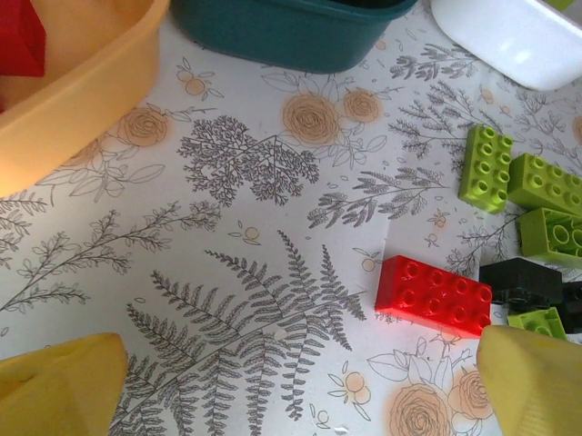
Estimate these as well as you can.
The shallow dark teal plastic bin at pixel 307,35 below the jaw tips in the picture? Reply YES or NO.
NO.
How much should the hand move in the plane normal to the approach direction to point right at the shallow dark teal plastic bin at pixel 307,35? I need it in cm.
Right 0.6 cm, up 7.8 cm.
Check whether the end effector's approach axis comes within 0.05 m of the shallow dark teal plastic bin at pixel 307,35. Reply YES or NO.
NO.
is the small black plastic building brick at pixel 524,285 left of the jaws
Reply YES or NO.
NO.
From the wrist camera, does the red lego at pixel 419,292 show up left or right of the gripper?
Right.
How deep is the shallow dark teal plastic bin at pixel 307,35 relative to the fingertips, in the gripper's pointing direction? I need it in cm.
16.6 cm.
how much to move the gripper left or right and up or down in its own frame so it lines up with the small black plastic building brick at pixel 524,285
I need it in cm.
Right 13.1 cm, down 5.2 cm.
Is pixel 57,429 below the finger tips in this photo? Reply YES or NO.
YES.
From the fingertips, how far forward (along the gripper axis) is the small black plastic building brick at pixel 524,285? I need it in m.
0.097 m.
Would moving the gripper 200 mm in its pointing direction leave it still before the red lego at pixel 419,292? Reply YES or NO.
NO.
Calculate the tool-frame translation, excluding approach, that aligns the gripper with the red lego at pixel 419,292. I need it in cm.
Right 6.8 cm, down 5.1 cm.
